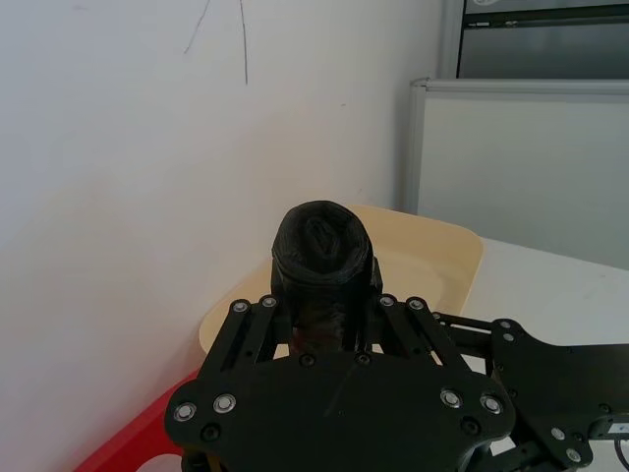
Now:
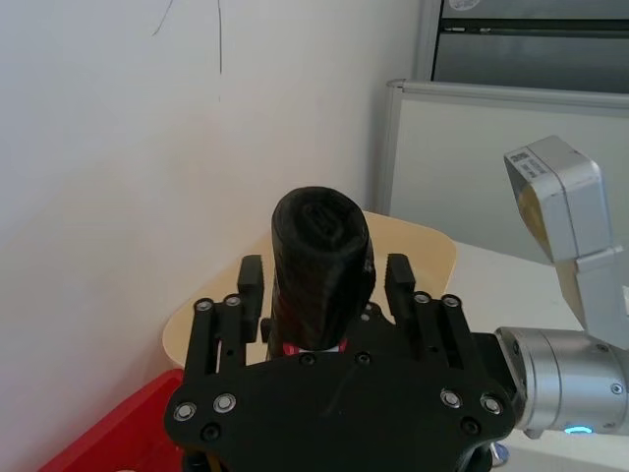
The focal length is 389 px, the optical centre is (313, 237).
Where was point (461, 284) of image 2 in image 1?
[490, 280]
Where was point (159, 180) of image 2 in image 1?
[193, 185]
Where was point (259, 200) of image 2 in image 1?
[287, 201]
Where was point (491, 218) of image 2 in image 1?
[522, 214]
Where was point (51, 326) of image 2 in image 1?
[101, 321]
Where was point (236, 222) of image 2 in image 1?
[265, 223]
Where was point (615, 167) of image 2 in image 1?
out of view
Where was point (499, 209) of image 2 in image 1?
[530, 204]
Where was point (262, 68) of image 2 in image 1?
[286, 75]
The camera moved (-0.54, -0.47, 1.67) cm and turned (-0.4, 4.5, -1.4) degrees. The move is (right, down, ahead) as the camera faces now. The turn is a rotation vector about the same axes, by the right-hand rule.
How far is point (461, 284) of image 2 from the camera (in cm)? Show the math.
In image 1: (490, 280)
Lens distortion: small
With the camera's turn undone = (490, 280) rotated by (0.4, -4.5, 1.4) degrees = (453, 280)
Disparity in x = 453 − 461 = -8 px, too small to triangulate
Depth by eye ≈ 63.1 cm
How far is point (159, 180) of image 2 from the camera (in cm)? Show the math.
In image 1: (193, 185)
Lens distortion: small
With the camera's turn undone = (193, 185) rotated by (0.4, -4.5, 1.4) degrees = (160, 177)
Disparity in y = 177 − 180 = -3 px, too small to triangulate
Depth by eye ≈ 35.8 cm
